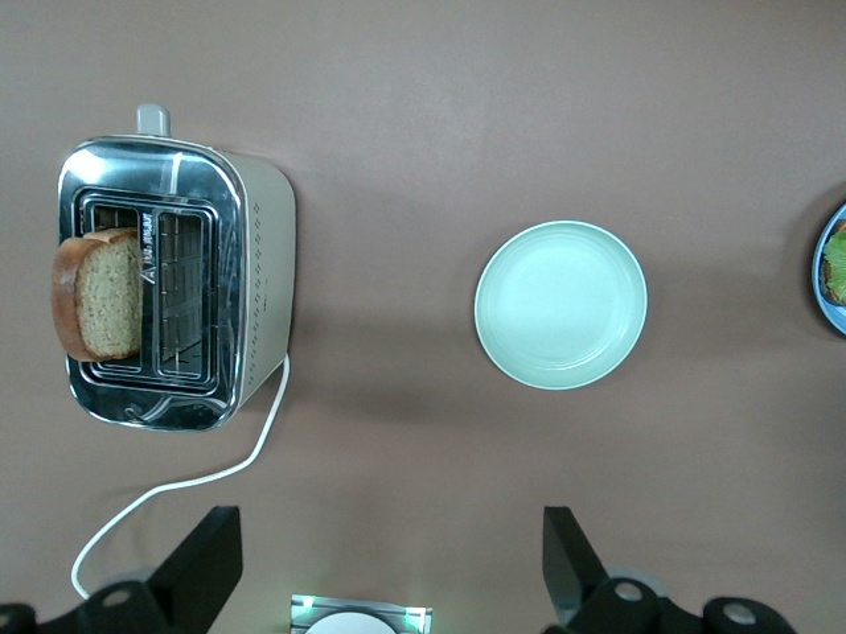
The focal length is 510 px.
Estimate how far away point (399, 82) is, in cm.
55.6
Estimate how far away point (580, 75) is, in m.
0.55
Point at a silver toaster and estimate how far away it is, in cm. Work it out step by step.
Position in the image: (209, 211)
Opposite edges: (177, 140), (177, 429)
Size in the image = 429 − 140 = 289 px
Real size ≈ 24.5 cm
Depth = focal length × real size ÷ size in the image = 510 × 24.5 ÷ 289 = 43.2 cm
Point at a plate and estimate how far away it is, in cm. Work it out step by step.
Position in the image: (562, 289)
Opposite edges: (475, 305), (647, 305)
Size in the image = 647 − 475 = 172 px
Real size ≈ 20.0 cm
Depth = focal length × real size ÷ size in the image = 510 × 20.0 ÷ 172 = 59.3 cm
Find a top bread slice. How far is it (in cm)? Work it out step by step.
Position in the image: (95, 297)
Opposite edges: (95, 232), (98, 361)
Size in the image = √((98 − 95)² + (361 − 232)²) = 129 px
Real size ≈ 10.3 cm
Depth = focal length × real size ÷ size in the image = 510 × 10.3 ÷ 129 = 40.7 cm
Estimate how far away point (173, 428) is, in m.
0.45
